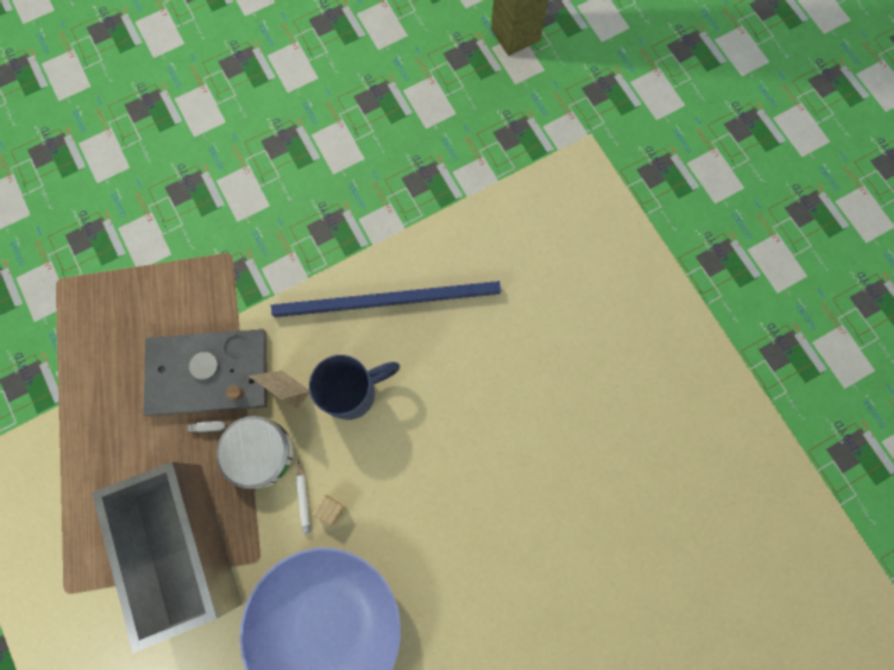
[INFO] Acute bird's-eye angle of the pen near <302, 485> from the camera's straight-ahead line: 9°
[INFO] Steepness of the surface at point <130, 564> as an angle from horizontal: 90°
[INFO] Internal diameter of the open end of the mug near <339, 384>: 7 centimetres
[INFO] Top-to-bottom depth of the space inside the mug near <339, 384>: 7 centimetres
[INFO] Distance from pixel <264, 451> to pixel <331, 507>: 10 centimetres
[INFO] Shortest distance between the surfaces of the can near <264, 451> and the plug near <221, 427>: 1 centimetre
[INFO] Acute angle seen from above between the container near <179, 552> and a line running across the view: 69°
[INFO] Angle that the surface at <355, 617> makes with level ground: 1°
